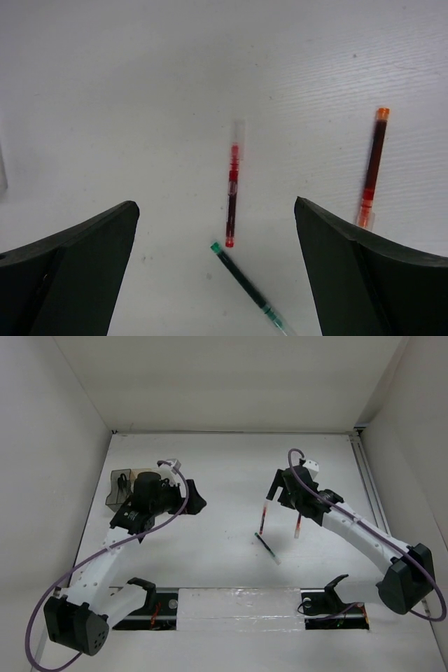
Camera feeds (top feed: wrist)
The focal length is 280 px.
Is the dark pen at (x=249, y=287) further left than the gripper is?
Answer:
nope
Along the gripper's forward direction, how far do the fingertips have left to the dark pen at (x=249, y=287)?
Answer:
about 15 mm
